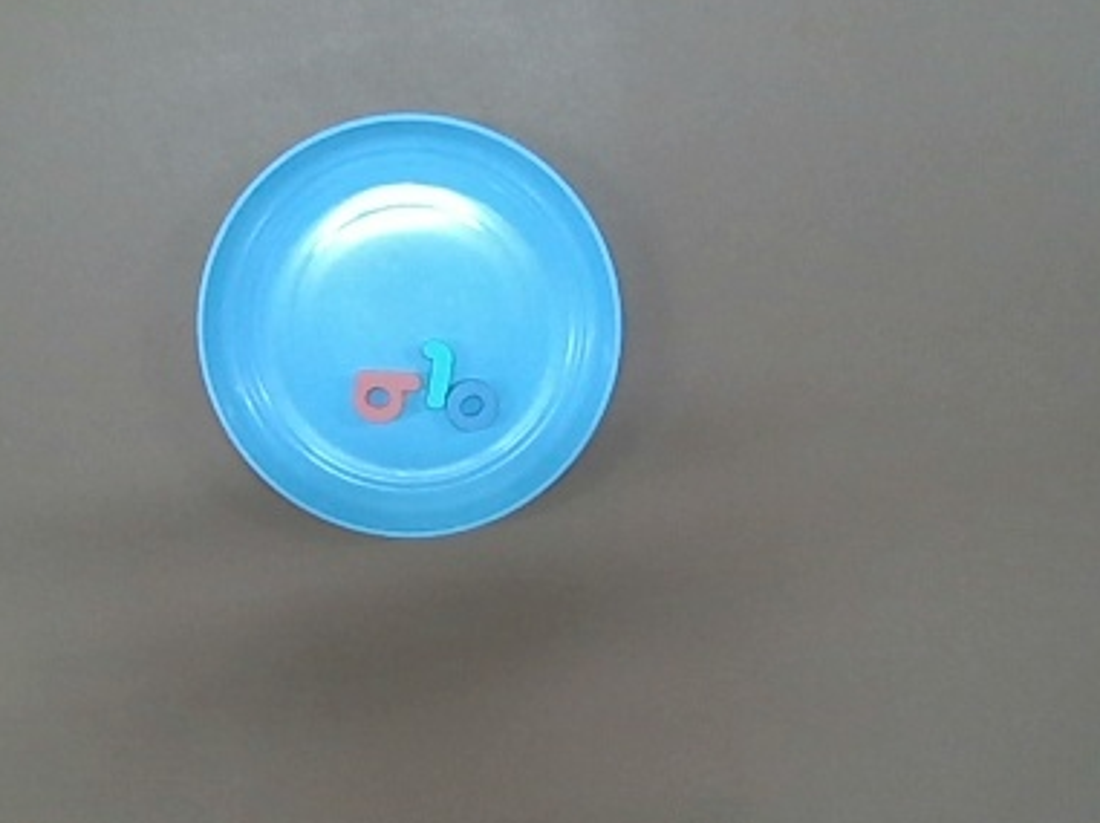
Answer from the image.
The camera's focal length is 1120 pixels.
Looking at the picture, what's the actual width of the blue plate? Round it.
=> around 0.20 m
